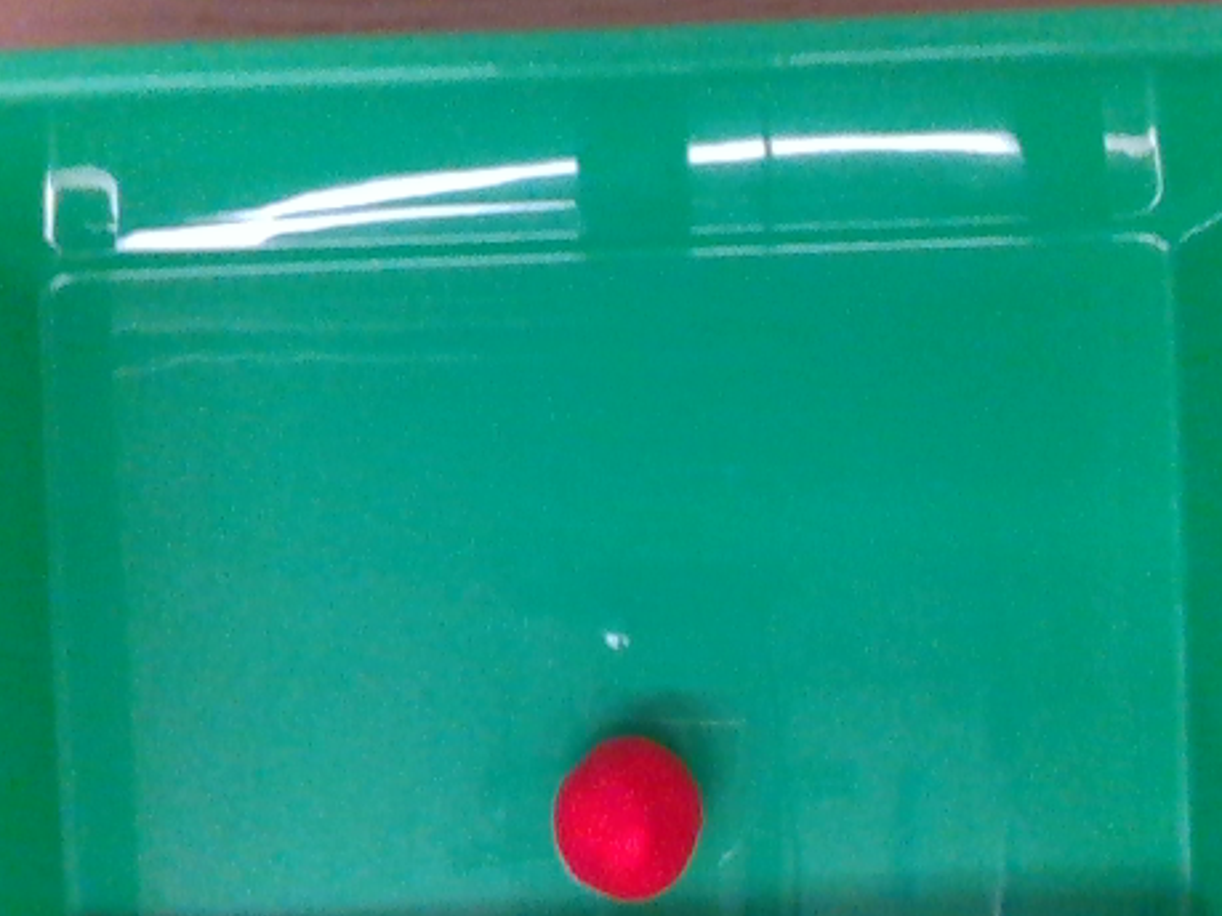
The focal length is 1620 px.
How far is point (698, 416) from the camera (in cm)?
32.6
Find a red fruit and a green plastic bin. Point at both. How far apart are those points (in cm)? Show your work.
Red fruit: at (626, 810), depth ≈ 31.4 cm
Green plastic bin: at (927, 419), depth ≈ 32.5 cm
Gap in the image plane ≈ 9.7 cm
Depth gap = 32.5 − 31.4 = 1.1 cm
Distance = √(gap in the image plane² + depth gap²) = √(9.7² + 1.1²) = 9.8 cm
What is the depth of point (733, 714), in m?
0.329
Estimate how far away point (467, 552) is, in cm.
32.8
